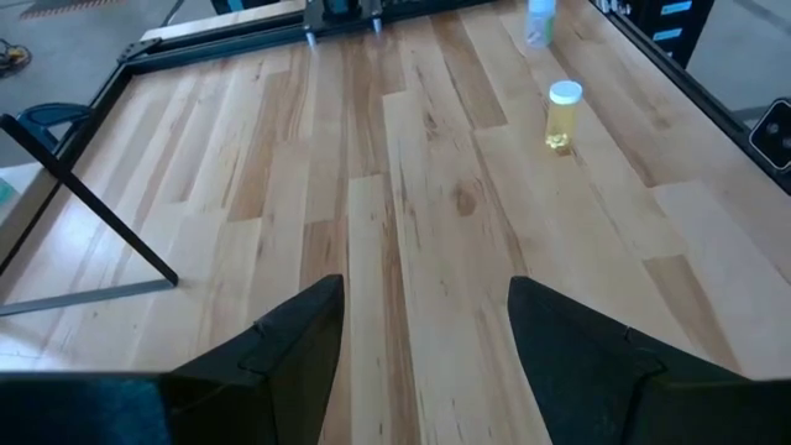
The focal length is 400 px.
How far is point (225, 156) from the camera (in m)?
0.476
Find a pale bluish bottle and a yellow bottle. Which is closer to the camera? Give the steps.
Pale bluish bottle: pixel (539, 20), depth: about 49.1 cm
Yellow bottle: pixel (564, 90), depth: about 35.2 cm
Comparison: 35.2 < 49.1
Closer to the camera: yellow bottle
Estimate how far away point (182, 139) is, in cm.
51.5
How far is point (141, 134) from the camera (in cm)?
54.1
